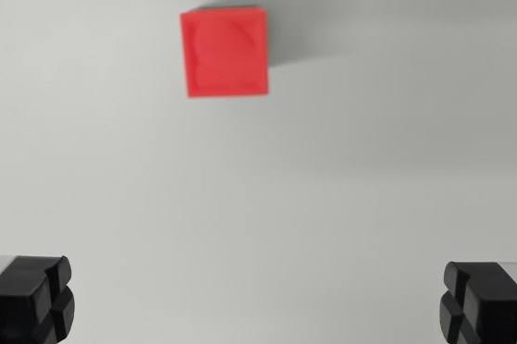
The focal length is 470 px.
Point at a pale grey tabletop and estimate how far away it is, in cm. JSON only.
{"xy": [260, 203], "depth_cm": 45.2}
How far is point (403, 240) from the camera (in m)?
0.47
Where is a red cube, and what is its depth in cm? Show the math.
Pixel: (226, 52)
Opposite edges: (183, 53), (266, 51)
Size in pixels = √((266 − 183)² + (53 − 51)²) = 83 px
Physical size ≈ 5.4 cm
Depth = focal length × physical size ÷ size in pixels = 470 × 5.4 ÷ 83 = 30.6 cm
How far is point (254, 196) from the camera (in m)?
0.45
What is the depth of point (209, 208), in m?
0.45
